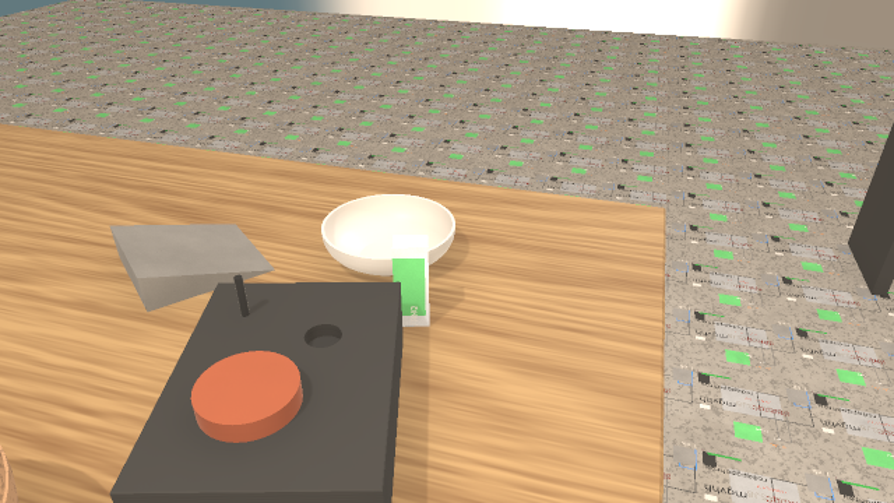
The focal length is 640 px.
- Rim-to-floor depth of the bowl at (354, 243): 3 cm
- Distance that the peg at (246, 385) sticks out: 1 cm
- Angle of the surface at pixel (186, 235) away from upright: 73 deg
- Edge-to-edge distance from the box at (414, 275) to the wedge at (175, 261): 11 cm
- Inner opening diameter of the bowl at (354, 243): 9 cm
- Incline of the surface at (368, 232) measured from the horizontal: 29 deg
